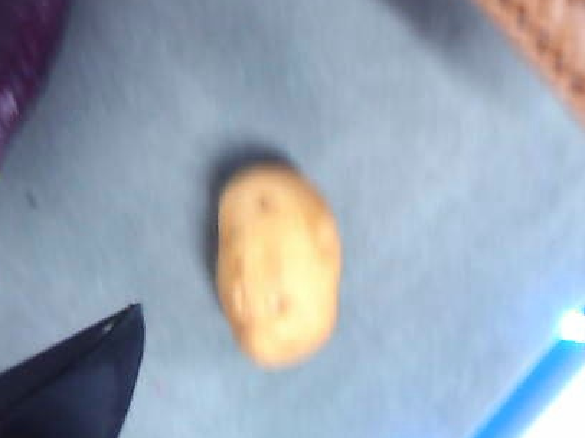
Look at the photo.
[request] Guess how far the orange-brown potato at pixel [277, 261] is from the lens.
[reply] About 294 millimeters from the camera.
[request] Find the depth of the dark purple eggplant at pixel [7, 19].
[reply] Estimated at 297 millimeters.
[request] Please report the distance between the lens and the blue strip at pixel [528, 419].
[reply] It's roughly 375 millimeters from the lens.
[request] Depth of the surface at [503, 326] from the viewer?
[reply] The camera is 371 millimeters from the surface at [503, 326].
[request] Give me the range from the camera to the surface at [78, 15].
[reply] Roughly 331 millimeters from the viewpoint.
[request] What distance separates the surface at [427, 62] from the camera?
[reply] That's 360 millimeters.
